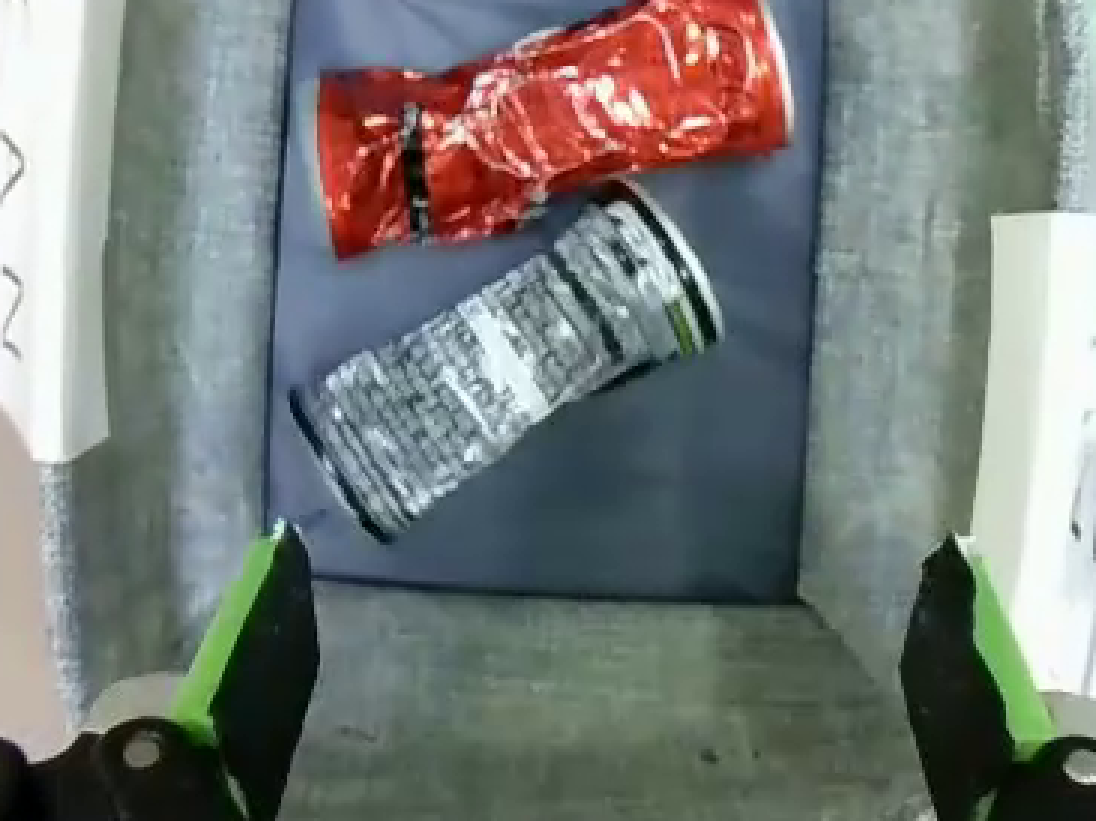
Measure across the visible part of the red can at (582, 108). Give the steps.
True span ≈ 12.3 cm
Edges: (324, 178), (784, 54)
Span in pixels = √((784 - 324)² + (178 - 54)²) = 476 px
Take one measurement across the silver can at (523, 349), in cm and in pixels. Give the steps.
True span ≈ 10.8 cm
Edges: (323, 472), (689, 249)
Span in pixels = √((689 - 323)² + (472 - 249)²) = 429 px
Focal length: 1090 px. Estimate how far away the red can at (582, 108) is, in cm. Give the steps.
Distance from the camera = focal length · true span / span in pixels = 1090 · 12.3 / 476 = 28.2 cm
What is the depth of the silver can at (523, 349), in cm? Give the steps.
Distance from the camera = focal length · true span / span in pixels = 1090 · 10.8 / 429 = 27.4 cm
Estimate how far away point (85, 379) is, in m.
0.226
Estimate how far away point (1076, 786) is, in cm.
9.1
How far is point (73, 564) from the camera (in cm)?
21.8
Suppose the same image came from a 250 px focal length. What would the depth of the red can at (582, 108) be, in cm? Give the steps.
Distance from the camera = focal length · true span / span in pixels = 250 · 12.3 / 476 = 6.5 cm
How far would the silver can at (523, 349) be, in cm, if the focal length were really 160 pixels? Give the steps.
Distance from the camera = focal length · true span / span in pixels = 160 · 10.8 / 429 = 4.0 cm
